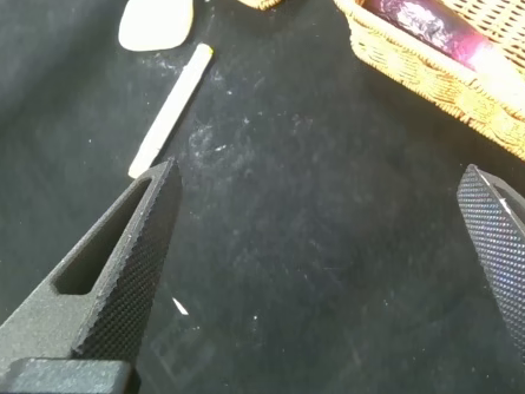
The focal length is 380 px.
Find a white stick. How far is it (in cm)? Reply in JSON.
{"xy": [188, 83], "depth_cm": 39.5}
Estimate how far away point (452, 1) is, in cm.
31.1
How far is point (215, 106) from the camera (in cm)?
38.2
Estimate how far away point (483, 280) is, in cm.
26.2
